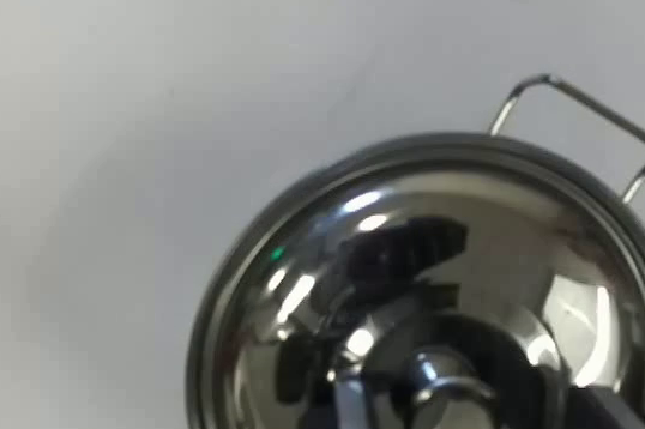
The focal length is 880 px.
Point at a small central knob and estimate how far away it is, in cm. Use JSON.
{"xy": [448, 421], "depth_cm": 17.8}
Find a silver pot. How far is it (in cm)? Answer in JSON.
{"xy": [444, 273], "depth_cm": 17.8}
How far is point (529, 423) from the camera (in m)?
0.185
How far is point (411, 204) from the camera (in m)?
0.173
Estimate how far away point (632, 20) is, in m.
0.202
